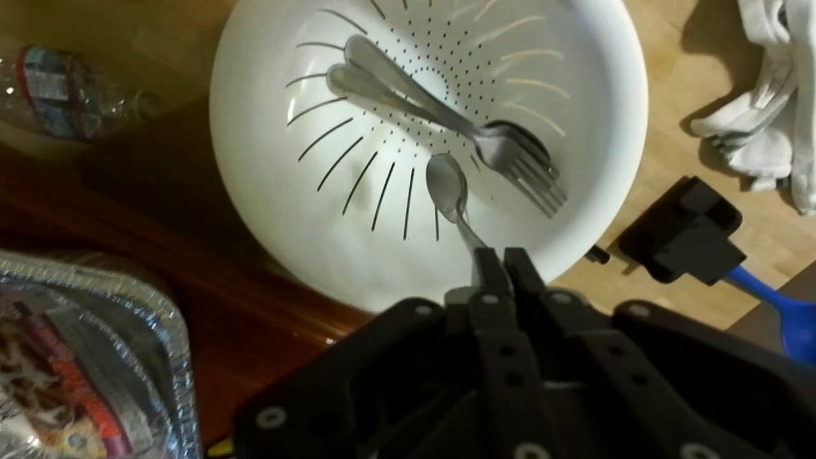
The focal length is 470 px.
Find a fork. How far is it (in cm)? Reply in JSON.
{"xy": [511, 150], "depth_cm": 36.2}
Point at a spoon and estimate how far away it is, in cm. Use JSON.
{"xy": [797, 311], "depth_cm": 48.0}
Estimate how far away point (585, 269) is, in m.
0.510
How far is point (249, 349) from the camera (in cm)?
36.9
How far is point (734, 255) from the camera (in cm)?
44.7
